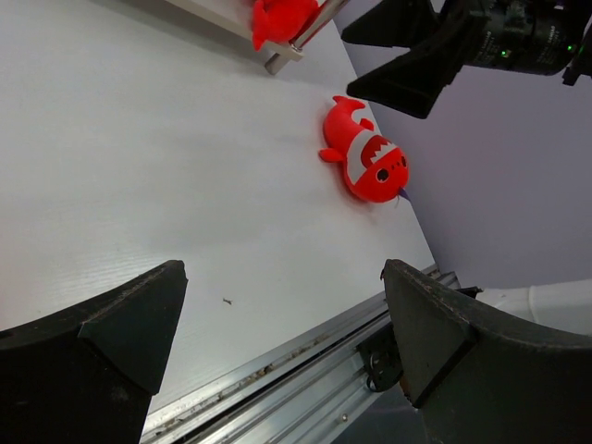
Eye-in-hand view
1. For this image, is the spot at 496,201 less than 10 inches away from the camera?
No.
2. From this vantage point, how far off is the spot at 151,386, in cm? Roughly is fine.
Approximately 12 centimeters.
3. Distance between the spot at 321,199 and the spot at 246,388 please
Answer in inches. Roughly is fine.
Approximately 12 inches.
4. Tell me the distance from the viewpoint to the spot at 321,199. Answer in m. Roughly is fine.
Approximately 0.59 meters.
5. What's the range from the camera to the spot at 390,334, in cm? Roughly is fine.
Approximately 57 centimeters.
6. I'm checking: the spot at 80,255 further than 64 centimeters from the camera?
No.
